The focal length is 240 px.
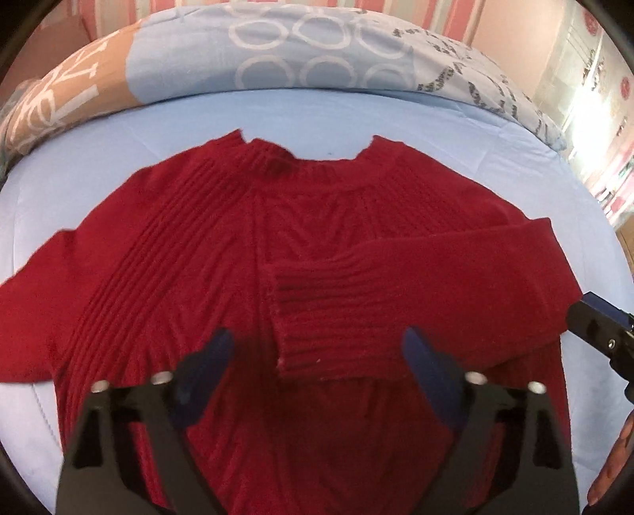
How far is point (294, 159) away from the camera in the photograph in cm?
17.6

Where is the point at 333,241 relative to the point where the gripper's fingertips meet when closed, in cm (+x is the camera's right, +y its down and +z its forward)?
(0.9, -4.5, 0.5)

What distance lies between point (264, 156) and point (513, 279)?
196mm

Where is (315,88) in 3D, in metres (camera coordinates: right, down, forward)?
(-0.003, -0.276, 0.323)

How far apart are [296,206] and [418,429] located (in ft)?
0.463

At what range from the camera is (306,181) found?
0.164 m

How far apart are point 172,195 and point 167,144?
0.119 metres

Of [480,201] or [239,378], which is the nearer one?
[239,378]

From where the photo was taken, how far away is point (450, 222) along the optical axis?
0.498ft

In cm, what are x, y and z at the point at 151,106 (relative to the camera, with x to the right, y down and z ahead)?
(-27.8, -25.7, 27.7)

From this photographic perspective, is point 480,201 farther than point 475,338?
Yes

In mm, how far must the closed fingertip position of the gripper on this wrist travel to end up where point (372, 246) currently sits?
52

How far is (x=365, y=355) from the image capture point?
101 millimetres

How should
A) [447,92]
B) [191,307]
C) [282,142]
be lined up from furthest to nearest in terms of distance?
[447,92] > [282,142] > [191,307]

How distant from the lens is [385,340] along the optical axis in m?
0.105

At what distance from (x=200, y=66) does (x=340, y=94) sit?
226 millimetres

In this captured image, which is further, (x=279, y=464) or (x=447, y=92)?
(x=447, y=92)

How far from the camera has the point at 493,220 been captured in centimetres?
15.5

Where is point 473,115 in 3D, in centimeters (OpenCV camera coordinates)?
(32.2, -29.6, 35.9)

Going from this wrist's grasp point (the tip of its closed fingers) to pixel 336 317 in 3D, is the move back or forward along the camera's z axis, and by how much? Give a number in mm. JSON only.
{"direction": "back", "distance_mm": 21}

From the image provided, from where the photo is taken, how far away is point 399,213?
0.506ft

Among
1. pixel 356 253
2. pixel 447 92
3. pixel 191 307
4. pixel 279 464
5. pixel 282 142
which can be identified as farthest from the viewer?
pixel 447 92

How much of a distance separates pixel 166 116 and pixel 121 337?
0.307 metres

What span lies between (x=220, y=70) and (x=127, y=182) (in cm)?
25.1

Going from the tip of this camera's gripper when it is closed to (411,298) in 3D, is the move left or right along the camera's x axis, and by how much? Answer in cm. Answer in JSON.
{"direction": "right", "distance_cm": 4.8}

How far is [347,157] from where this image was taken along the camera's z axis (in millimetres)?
206

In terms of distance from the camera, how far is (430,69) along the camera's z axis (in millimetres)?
299
